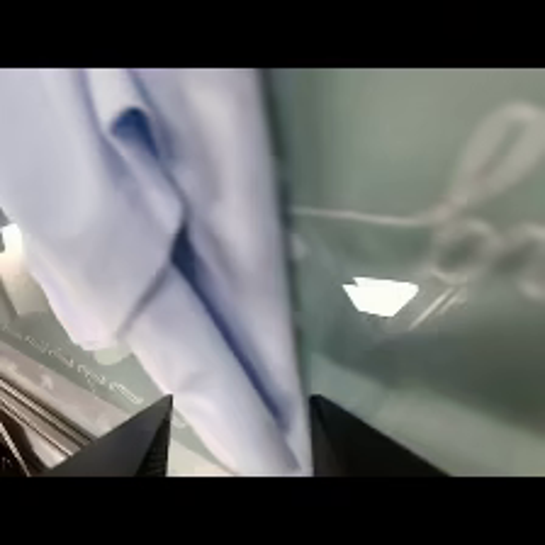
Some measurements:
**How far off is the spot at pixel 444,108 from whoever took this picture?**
4.3 inches

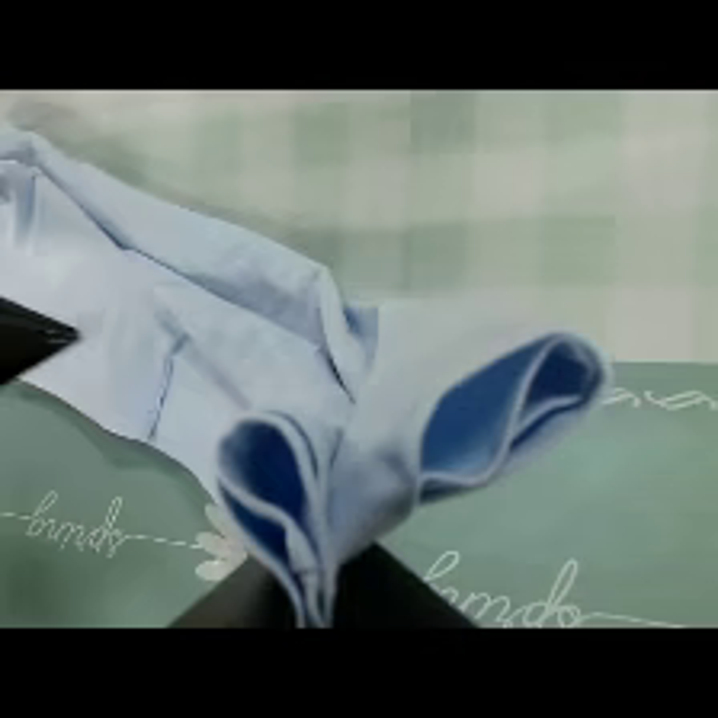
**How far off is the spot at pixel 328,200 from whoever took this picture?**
18.2 inches

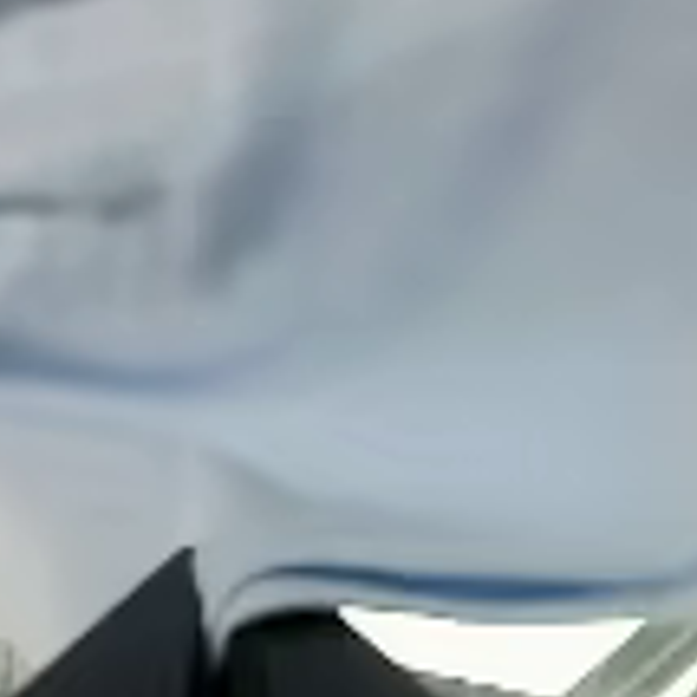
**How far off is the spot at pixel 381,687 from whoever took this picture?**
5.9 inches

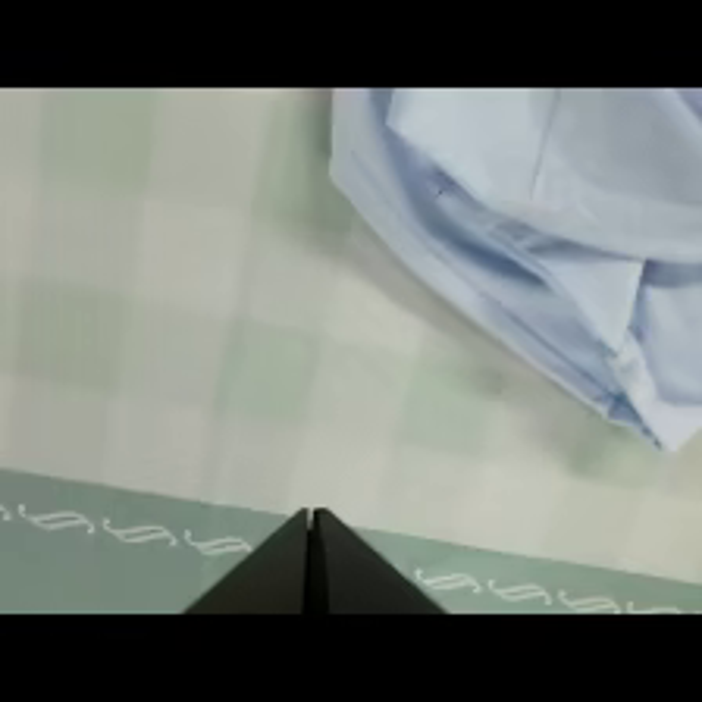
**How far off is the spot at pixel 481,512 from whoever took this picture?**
13.1 inches

